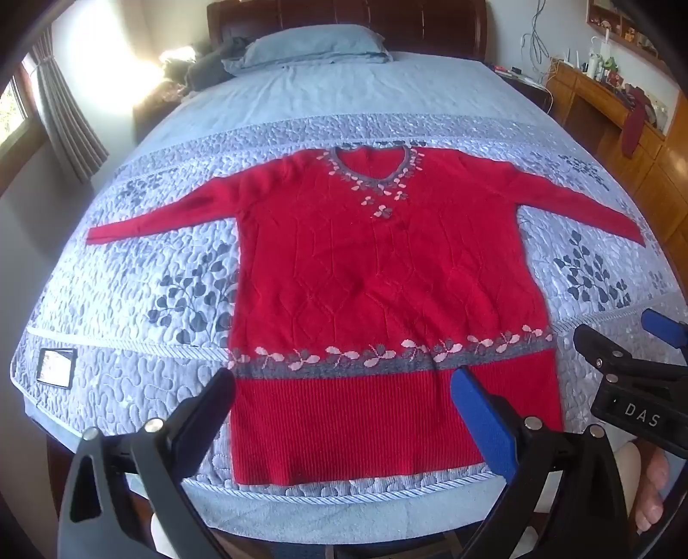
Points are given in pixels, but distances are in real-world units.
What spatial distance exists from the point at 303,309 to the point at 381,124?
1.778 feet

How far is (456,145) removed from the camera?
0.501m

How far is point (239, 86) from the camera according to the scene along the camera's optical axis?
0.843 meters

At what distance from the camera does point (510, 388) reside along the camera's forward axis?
23.1 centimetres

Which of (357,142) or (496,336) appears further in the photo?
(357,142)

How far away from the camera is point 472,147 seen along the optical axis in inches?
19.37

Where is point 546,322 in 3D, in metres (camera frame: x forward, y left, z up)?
(0.256, -0.253, -0.038)

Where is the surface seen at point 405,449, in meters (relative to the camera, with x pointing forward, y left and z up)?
(0.218, -0.061, -0.151)

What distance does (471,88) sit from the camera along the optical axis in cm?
72.9

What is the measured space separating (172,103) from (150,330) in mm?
1637

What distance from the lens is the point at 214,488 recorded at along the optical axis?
0.201 meters

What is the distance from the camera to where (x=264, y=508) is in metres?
0.201

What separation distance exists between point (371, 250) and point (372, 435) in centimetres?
22.6

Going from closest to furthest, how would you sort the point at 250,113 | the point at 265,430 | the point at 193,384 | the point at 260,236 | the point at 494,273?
the point at 265,430 < the point at 193,384 < the point at 494,273 < the point at 260,236 < the point at 250,113

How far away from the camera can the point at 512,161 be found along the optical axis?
45.3 cm

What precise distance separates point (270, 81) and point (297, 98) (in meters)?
0.321

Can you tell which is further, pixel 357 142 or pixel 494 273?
pixel 357 142

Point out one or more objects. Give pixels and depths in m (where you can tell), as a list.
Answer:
- red sweater [379,275]: 0.323 m
- quilted bedspread [142,387]: 0.245 m
- phone [56,368]
